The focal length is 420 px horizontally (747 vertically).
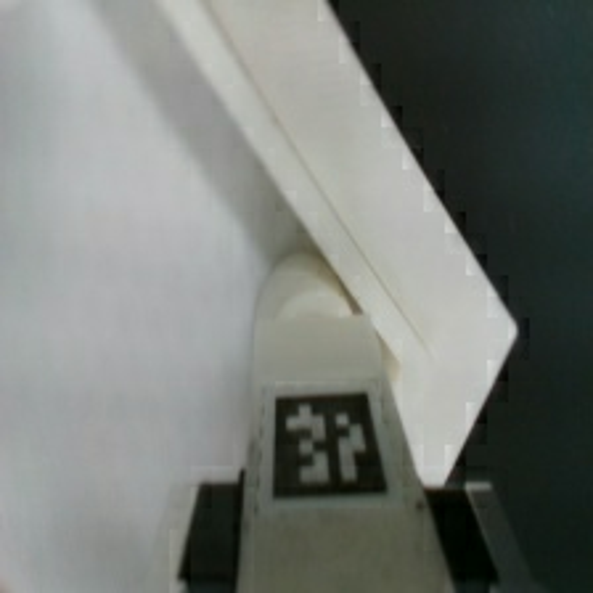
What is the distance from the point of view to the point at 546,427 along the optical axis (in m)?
0.17

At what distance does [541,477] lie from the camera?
170 millimetres

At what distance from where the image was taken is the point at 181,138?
0.13m

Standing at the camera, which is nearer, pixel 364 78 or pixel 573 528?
pixel 364 78

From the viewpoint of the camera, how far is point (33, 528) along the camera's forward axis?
0.473 feet

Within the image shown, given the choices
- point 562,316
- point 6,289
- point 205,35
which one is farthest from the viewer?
point 562,316

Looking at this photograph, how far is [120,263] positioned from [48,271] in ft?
0.07

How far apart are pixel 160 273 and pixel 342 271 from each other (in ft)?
0.20

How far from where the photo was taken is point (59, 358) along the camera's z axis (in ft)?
0.45

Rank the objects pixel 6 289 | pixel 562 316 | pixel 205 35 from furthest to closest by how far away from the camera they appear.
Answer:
pixel 562 316 → pixel 6 289 → pixel 205 35

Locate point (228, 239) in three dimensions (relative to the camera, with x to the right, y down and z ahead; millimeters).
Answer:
(-24, -10, 138)

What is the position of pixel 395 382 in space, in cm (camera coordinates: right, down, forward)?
(2.8, 1.5, 12.5)

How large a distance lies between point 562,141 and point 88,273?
0.16m

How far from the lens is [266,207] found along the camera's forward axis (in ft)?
0.45

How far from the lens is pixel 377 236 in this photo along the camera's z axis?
0.382 feet

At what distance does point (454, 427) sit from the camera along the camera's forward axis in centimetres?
12.9

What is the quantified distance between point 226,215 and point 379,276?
0.169 ft

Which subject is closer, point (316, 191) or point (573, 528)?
point (316, 191)

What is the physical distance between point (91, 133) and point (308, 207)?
0.226 ft

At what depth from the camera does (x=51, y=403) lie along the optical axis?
5.46 inches

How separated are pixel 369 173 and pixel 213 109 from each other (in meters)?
0.05

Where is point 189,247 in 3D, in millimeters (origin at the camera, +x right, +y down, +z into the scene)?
(-36, -8, 137)
